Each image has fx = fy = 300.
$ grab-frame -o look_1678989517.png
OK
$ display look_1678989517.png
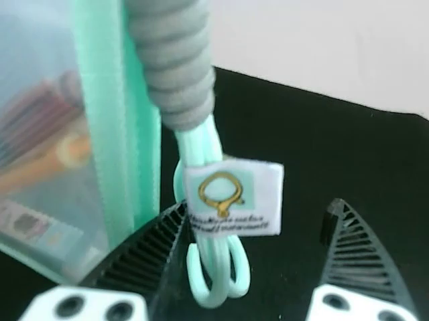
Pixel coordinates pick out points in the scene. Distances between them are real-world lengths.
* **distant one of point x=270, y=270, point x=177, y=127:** point x=270, y=270
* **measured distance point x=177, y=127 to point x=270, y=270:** 14.2 cm
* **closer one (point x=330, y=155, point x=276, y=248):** point x=276, y=248
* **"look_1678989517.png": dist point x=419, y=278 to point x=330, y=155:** 11.7 cm
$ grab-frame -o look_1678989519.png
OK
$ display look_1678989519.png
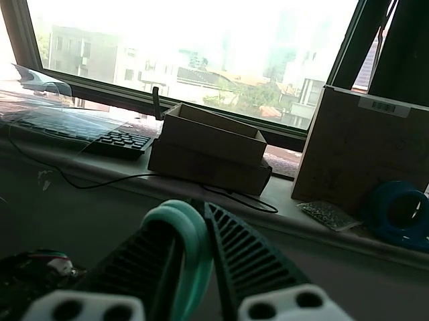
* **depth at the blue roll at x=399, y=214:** 49.1 cm
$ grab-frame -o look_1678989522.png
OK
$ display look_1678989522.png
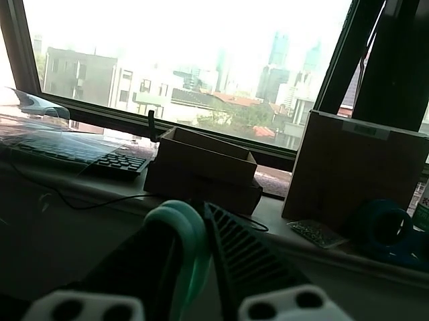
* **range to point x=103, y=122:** 97.2 cm
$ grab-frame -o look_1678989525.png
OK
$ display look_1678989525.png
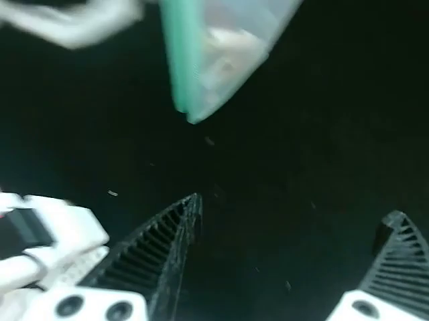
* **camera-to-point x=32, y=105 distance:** 38.0 cm
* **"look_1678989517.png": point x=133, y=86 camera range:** 8.4 cm
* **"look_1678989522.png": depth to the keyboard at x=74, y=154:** 58.0 cm
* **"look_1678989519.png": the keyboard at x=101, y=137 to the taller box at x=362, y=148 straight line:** 44.9 cm
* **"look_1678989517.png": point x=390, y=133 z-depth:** 30.6 cm
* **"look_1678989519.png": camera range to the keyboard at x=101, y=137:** 55.2 cm
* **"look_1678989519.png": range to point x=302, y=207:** 50.2 cm
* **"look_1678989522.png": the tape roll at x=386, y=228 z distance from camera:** 51.4 cm
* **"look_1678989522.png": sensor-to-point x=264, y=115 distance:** 92.5 cm
